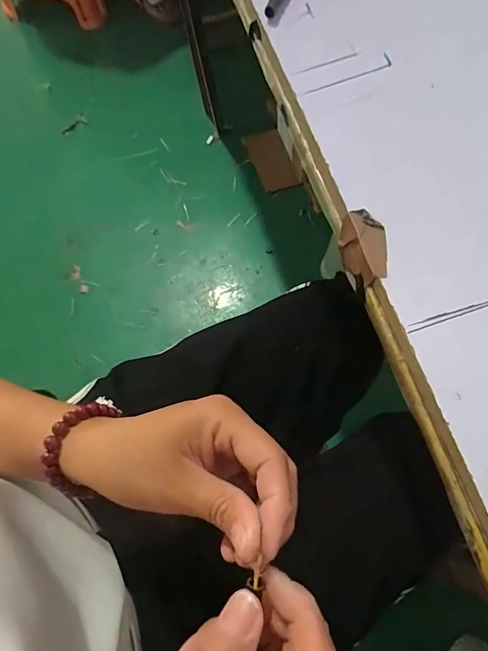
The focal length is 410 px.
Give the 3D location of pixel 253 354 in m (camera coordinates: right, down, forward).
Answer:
(0.013, 0.033, 0.438)

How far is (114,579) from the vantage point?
286mm

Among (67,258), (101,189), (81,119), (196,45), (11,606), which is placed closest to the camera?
(11,606)

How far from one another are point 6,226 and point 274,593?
1869mm

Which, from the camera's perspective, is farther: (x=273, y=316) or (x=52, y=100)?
(x=52, y=100)

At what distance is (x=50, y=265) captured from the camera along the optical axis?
182.5 centimetres

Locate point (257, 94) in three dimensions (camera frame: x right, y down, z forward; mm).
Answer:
(50, -667, 1276)

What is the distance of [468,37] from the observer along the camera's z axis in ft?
1.068

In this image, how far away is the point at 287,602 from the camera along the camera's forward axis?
0.546 ft

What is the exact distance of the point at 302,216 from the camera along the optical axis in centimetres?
120.5

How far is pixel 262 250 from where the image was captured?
1.156 meters

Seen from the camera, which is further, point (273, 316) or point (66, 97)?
point (66, 97)

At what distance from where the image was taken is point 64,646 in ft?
0.716

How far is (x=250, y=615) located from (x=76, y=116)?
1.567m

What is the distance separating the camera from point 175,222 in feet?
4.021

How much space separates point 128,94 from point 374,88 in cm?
132.1

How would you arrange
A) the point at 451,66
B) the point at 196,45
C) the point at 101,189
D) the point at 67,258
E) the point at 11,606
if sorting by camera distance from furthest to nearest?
the point at 67,258 → the point at 101,189 → the point at 196,45 → the point at 451,66 → the point at 11,606

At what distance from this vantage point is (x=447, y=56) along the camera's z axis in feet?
1.057

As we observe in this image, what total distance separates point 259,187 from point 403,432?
980 mm

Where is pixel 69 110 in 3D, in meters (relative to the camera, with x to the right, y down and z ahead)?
(-0.552, -0.682, 1.462)

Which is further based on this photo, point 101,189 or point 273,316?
point 101,189

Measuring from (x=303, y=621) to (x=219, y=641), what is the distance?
1.41 inches

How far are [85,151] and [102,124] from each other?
166mm
